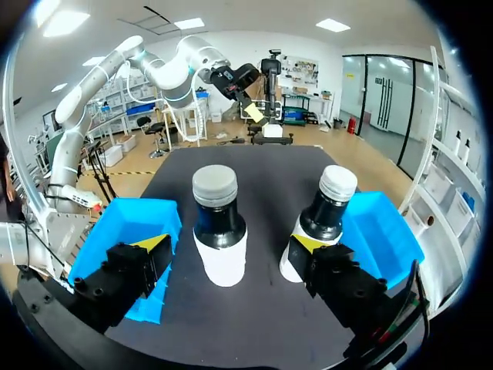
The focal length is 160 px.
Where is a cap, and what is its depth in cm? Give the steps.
Location: (214, 185)
Opposite edges: (192, 186), (237, 186)
Apparent size = 237 − 192 = 45 px
Actual size ≈ 3.8 cm
Distance from the camera = focal length × actual size ÷ apparent size = 160 × 3.8 ÷ 45 = 13.5 cm
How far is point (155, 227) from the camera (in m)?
0.314
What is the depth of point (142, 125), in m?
2.112
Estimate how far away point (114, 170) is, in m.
2.013
